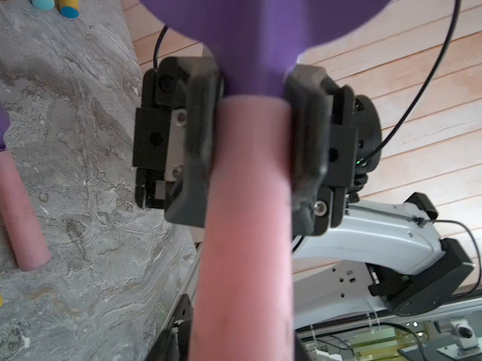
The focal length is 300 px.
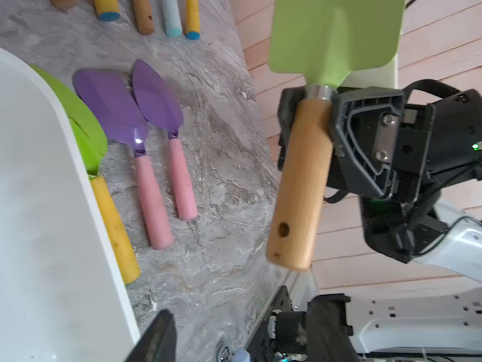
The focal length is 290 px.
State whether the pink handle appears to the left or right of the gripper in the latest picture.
Left
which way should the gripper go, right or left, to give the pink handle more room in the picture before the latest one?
Right
